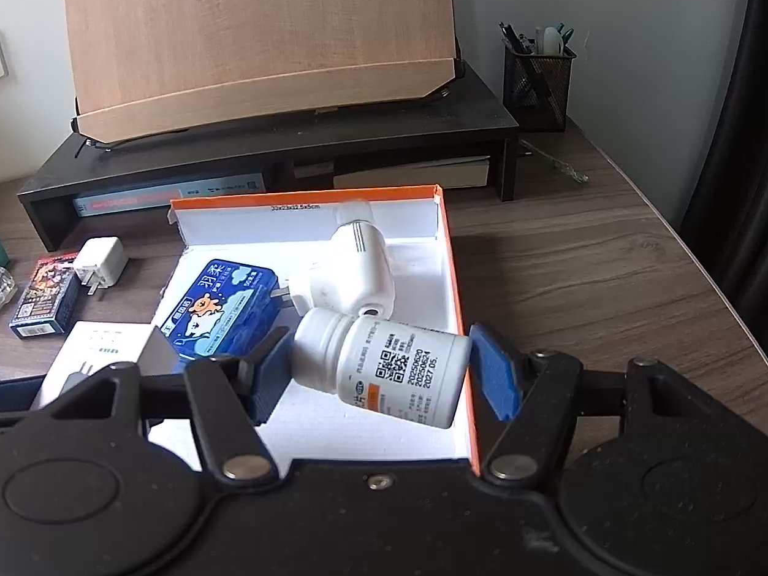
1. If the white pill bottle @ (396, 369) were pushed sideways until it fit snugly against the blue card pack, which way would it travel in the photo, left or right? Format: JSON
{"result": "left"}
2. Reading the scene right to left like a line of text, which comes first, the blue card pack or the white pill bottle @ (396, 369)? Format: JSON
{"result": "the white pill bottle"}
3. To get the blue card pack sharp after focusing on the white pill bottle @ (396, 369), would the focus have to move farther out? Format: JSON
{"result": "yes"}
